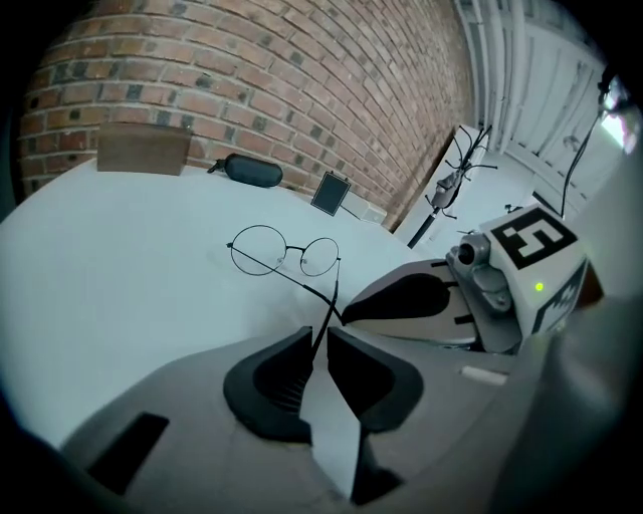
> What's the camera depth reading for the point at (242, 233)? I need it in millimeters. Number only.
201
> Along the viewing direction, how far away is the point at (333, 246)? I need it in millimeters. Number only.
308
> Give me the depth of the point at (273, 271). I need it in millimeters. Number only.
175
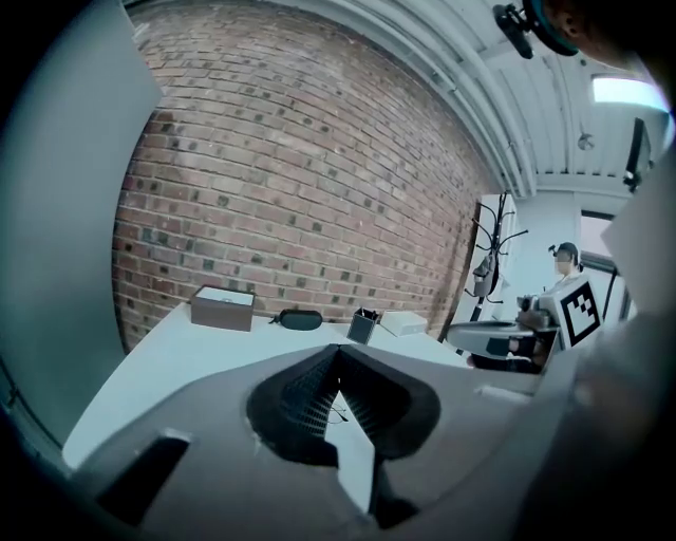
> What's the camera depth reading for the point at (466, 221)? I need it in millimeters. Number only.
1124
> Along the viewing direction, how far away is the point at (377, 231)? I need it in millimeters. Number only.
752
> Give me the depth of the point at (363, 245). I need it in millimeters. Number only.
736
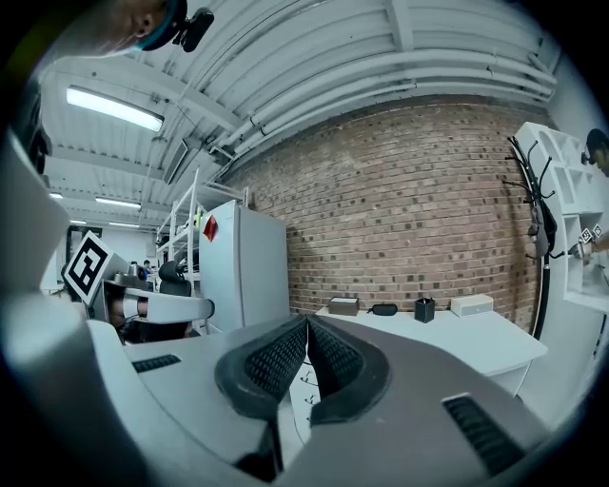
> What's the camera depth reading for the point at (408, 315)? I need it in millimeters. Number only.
756
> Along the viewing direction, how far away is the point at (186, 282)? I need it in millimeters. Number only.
892
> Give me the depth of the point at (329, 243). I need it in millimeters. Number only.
1133
